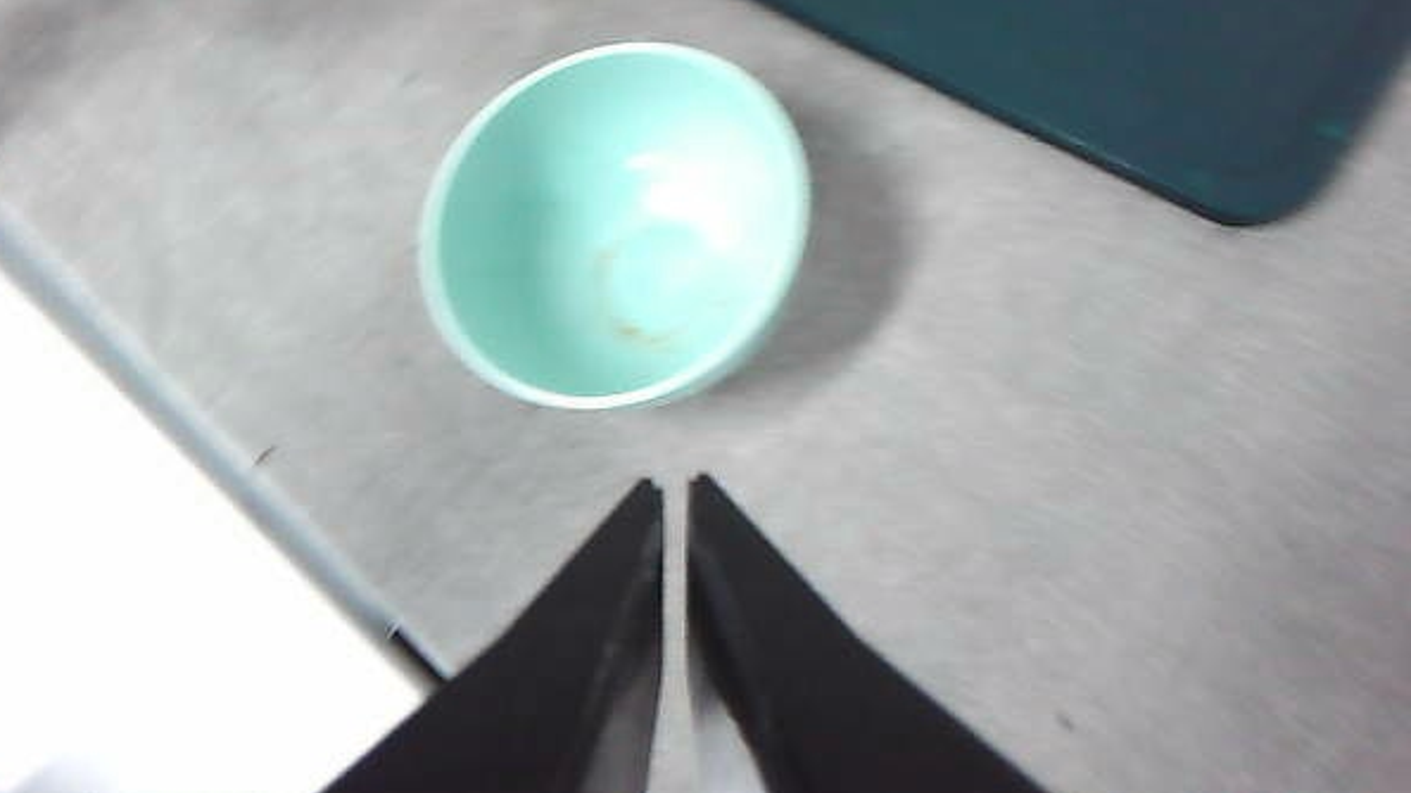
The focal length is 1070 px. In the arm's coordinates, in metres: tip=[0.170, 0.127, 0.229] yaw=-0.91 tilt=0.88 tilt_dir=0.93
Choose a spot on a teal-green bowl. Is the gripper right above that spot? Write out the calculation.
Teal-green bowl: pixel (616, 224)
Where the gripper would land: (894, 685)
Gap right in the image ≈ -0.083 m
Gap up in the image ≈ 0.154 m
Image right, in the arm's axes = (cos(yaw), sin(yaw)) = (cos(-0.91), sin(-0.91)) = (0.614, -0.790)
Image up, in the arm's axes = (-sin(yaw), cos(yaw)) = (0.790, 0.614)
Move = gap right × image right + gap up × image up = -0.083 × (0.614, -0.790) + 0.154 × (0.790, 0.614) = (0.071, 0.160) m
Goal = tip + move = (0.170, 0.127) + (0.071, 0.160) = (0.241, 0.287) m
Distance to move = √(0.071² + 0.160²) = 0.175 m
Lined up (within 0.02 m)? 0.175 ≥ 0.02, so no
